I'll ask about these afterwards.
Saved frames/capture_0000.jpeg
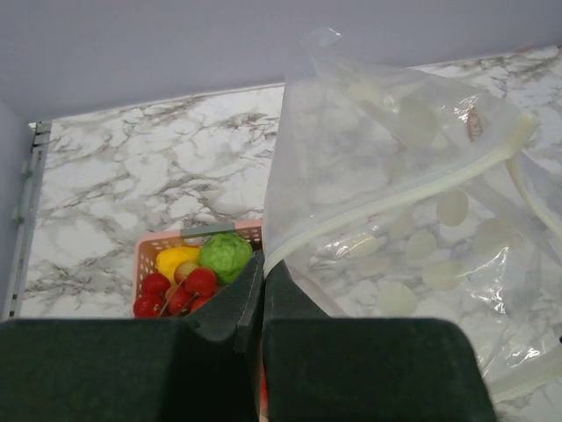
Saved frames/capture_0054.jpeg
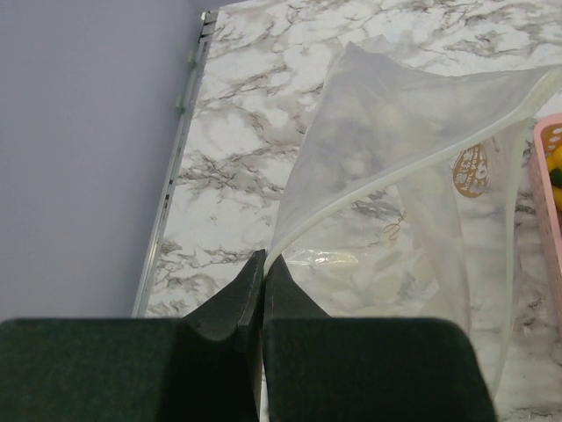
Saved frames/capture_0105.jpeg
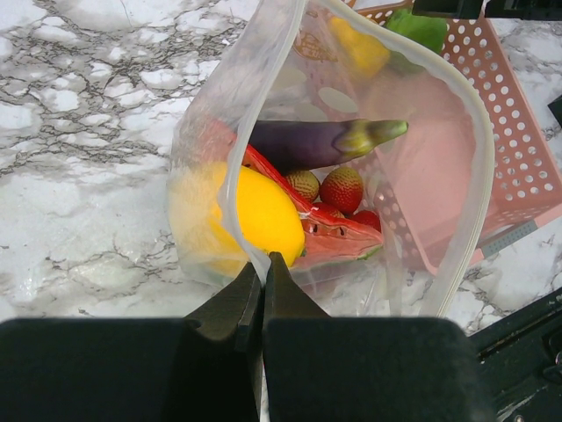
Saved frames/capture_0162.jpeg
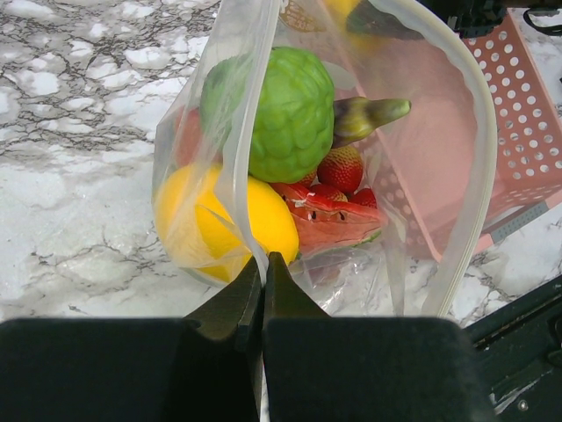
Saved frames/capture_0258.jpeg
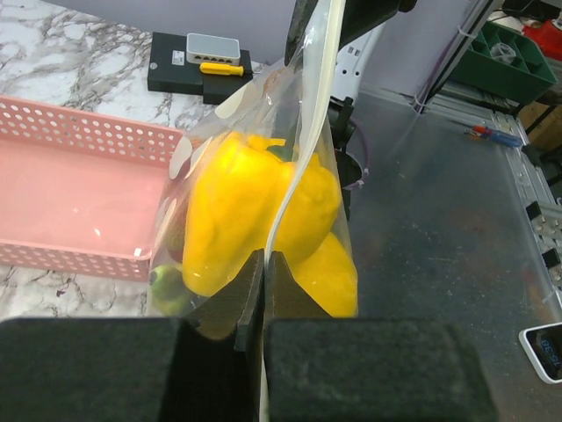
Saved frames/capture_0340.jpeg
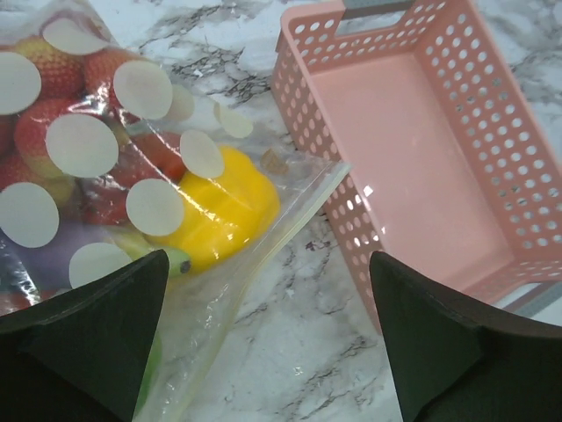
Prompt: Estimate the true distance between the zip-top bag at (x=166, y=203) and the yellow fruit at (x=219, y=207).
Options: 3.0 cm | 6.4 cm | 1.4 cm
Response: 3.0 cm

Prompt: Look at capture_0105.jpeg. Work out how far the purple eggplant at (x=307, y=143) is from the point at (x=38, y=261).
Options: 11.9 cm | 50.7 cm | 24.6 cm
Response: 24.6 cm

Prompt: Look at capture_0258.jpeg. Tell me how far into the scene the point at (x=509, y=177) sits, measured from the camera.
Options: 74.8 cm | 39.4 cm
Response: 74.8 cm

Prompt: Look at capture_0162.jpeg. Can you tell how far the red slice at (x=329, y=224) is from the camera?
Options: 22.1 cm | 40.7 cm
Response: 22.1 cm

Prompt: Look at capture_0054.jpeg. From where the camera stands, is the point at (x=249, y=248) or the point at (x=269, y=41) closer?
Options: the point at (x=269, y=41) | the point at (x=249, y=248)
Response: the point at (x=249, y=248)

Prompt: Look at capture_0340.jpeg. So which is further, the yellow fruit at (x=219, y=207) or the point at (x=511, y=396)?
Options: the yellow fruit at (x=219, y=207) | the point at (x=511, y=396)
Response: the yellow fruit at (x=219, y=207)

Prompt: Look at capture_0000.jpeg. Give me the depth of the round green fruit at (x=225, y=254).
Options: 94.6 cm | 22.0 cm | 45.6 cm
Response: 45.6 cm

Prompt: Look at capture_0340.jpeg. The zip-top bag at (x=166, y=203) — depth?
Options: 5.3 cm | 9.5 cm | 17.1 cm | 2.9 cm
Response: 17.1 cm

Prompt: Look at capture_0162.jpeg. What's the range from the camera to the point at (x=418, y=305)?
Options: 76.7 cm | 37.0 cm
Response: 37.0 cm

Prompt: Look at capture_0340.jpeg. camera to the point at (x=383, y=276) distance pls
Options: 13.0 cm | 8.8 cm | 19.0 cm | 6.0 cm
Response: 13.0 cm

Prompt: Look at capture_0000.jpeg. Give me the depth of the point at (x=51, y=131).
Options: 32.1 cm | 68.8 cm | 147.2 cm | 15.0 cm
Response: 68.8 cm

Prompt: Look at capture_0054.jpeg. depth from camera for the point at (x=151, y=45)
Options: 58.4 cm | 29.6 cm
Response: 58.4 cm

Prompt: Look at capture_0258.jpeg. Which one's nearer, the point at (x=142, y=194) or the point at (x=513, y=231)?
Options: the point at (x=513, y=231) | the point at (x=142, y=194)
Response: the point at (x=142, y=194)

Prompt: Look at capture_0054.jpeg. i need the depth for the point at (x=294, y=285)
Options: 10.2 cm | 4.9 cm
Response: 10.2 cm

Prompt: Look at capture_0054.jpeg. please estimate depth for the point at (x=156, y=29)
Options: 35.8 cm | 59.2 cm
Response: 59.2 cm

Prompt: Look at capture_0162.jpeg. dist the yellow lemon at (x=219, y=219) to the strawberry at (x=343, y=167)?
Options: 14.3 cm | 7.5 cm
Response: 14.3 cm

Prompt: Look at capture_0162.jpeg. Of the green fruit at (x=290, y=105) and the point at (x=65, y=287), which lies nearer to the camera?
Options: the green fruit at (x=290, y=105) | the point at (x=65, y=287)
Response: the green fruit at (x=290, y=105)

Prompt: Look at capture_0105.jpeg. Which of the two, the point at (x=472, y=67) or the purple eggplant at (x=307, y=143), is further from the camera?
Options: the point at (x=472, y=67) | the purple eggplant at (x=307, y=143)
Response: the point at (x=472, y=67)

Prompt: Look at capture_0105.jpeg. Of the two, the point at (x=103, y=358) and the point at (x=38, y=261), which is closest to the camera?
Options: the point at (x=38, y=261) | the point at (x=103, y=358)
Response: the point at (x=103, y=358)

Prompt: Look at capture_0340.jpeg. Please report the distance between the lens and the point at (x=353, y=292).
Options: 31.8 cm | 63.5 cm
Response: 31.8 cm

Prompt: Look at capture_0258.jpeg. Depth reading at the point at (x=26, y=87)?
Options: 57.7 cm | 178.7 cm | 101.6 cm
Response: 57.7 cm

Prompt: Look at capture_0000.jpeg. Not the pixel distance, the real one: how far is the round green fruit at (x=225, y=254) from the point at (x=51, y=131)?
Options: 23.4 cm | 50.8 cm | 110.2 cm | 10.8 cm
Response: 50.8 cm

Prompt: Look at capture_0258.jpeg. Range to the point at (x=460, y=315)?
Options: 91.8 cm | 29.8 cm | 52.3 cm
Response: 52.3 cm

